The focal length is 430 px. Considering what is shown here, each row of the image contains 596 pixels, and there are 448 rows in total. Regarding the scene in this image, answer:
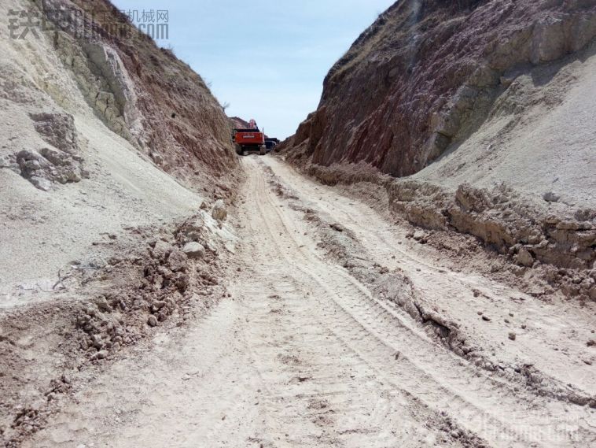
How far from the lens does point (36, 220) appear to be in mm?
5238

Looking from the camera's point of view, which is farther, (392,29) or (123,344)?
(392,29)

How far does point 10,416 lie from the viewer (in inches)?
134

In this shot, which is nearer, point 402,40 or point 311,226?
point 311,226

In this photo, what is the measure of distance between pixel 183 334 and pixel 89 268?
1.33 m

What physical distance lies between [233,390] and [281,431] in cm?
70

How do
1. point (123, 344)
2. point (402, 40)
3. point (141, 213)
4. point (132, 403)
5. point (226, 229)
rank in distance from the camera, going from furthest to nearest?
point (402, 40) → point (226, 229) → point (141, 213) → point (123, 344) → point (132, 403)

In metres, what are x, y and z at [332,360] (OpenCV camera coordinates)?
(0.38, 1.47, 4.60)

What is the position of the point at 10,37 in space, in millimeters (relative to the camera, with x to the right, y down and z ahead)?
(-5694, -3692, 8453)

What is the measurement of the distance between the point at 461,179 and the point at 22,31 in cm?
989

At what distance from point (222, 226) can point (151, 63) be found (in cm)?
955

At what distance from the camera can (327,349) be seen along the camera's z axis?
4824 millimetres

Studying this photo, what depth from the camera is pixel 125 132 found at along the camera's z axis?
10.2 m

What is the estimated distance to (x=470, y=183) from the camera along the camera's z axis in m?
8.71

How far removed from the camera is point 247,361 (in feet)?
15.0

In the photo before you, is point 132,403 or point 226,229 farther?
point 226,229

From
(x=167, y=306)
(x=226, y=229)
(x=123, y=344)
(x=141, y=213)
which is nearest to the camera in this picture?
(x=123, y=344)

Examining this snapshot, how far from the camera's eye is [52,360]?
3.93 metres

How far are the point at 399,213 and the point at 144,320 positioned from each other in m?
7.40

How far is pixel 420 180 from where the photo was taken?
10.8m

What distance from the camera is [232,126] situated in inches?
1604

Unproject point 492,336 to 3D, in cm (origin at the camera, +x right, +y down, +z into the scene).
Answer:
(227, 131, 497)

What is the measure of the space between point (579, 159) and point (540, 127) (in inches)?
71.7
